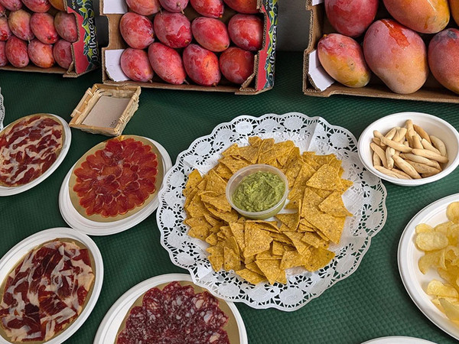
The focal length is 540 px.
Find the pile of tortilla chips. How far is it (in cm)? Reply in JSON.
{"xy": [269, 236], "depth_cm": 81.3}
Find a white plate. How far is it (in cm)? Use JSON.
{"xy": [109, 225], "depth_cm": 90.9}
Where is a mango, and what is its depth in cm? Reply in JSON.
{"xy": [396, 56], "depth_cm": 85.5}
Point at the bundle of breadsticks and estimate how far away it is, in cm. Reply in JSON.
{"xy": [408, 152], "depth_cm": 82.0}
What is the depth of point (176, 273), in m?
0.833
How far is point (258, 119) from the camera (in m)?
0.963
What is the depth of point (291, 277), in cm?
77.9
